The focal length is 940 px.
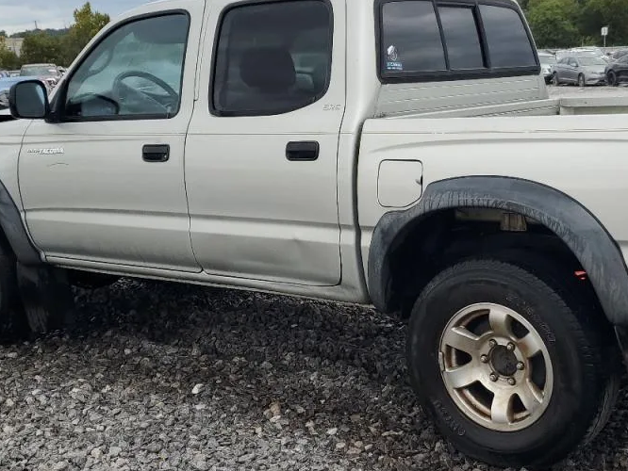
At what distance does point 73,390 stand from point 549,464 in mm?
2551

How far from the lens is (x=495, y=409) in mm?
3600

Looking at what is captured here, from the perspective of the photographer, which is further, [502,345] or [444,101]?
[444,101]

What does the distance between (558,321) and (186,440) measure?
1806 millimetres

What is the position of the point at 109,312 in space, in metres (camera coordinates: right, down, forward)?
(-1.31, 0.50, 6.28)

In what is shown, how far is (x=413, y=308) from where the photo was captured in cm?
381

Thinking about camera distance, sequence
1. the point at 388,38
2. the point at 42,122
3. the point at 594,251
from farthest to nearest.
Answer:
the point at 42,122
the point at 388,38
the point at 594,251

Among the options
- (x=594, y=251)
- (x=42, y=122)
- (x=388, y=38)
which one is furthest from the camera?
(x=42, y=122)

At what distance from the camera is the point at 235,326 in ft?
18.8

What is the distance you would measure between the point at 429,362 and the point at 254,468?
2.81 feet

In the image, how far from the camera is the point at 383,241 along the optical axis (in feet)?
12.3

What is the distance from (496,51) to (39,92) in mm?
2416

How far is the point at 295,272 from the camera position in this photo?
13.9 feet

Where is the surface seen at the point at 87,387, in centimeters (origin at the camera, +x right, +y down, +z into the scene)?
(-115, 78, 497)

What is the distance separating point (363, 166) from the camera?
385 cm

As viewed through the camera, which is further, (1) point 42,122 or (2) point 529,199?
(1) point 42,122

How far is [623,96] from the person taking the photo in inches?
199

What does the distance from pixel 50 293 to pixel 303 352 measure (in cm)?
153

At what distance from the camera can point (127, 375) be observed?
16.7 ft

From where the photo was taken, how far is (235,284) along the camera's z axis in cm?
454

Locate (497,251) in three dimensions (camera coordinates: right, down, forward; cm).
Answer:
(73, 6, 367)

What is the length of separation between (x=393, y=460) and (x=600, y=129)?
161 centimetres
